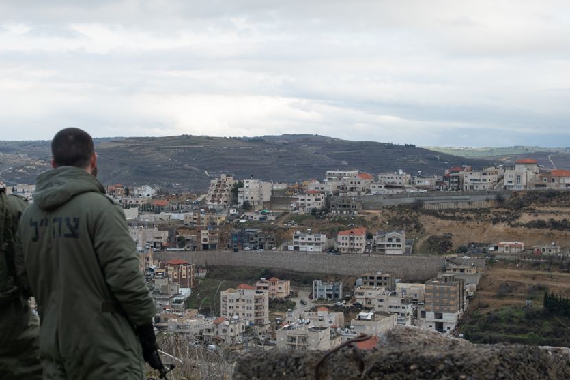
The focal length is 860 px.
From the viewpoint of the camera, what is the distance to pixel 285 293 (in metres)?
53.5

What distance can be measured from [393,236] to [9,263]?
228 feet

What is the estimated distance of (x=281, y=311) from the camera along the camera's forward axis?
44514mm

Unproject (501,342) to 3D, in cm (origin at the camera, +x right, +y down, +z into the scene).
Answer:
(69, 49, 273)

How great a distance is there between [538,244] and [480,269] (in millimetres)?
13980

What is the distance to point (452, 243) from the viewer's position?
75.4m

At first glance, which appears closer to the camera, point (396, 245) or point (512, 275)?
point (512, 275)

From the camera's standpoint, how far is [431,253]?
238 ft

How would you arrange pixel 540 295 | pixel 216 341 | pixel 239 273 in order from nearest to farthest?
pixel 216 341, pixel 540 295, pixel 239 273

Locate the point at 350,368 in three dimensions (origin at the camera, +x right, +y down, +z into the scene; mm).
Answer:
(198, 541, 2568)

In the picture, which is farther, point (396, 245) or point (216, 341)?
point (396, 245)

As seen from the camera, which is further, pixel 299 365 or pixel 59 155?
pixel 59 155

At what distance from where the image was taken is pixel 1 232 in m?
3.47

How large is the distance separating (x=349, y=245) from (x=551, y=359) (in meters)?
70.4

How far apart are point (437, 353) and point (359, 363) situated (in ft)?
0.78

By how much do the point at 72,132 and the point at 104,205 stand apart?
351 millimetres

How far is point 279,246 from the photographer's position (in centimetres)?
7734

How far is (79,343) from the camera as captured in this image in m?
3.15

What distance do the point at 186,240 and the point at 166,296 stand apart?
38286 millimetres

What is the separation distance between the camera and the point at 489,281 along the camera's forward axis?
56.1 meters

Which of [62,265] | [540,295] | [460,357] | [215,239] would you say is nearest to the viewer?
[460,357]

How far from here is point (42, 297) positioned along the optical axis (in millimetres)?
3252

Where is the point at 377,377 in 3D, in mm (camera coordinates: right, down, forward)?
(276, 558, 2525)
